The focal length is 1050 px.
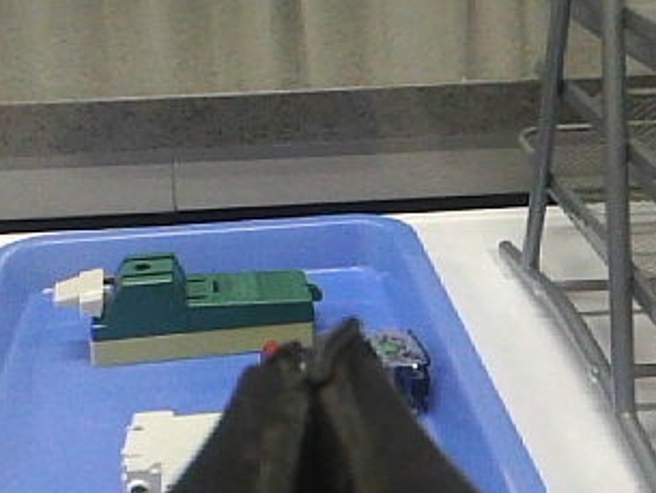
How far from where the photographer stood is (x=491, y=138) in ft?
2.466

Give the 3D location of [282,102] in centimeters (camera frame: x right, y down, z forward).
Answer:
(-3.1, -10.0, 72.4)

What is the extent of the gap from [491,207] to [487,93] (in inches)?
3.51

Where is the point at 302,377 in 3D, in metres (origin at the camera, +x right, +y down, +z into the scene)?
(-0.003, 0.014, 0.113)

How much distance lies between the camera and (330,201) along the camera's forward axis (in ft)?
2.514

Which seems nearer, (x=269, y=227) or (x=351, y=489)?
(x=351, y=489)

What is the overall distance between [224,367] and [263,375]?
17.82 inches

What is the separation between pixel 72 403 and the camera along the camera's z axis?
530 millimetres

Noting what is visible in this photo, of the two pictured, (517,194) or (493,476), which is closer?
(493,476)

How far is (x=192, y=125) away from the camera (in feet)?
2.385

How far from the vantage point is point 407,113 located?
73.6cm

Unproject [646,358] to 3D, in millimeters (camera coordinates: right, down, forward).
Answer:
(164, 57, 552)

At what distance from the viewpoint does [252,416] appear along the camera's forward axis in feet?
0.341

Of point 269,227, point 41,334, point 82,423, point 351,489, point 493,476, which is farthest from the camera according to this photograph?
point 269,227

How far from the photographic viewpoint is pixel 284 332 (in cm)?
57.1

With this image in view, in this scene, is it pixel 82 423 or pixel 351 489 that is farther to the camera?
pixel 82 423

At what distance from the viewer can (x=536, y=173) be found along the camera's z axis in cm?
60.1

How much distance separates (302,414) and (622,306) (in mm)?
390

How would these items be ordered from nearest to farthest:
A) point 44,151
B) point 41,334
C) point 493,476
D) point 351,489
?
point 351,489 → point 493,476 → point 41,334 → point 44,151

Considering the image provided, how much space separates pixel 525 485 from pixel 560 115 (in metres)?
0.242

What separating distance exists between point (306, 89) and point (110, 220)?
0.562 feet

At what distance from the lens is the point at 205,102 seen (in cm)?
72.0

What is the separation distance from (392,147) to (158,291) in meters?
0.256
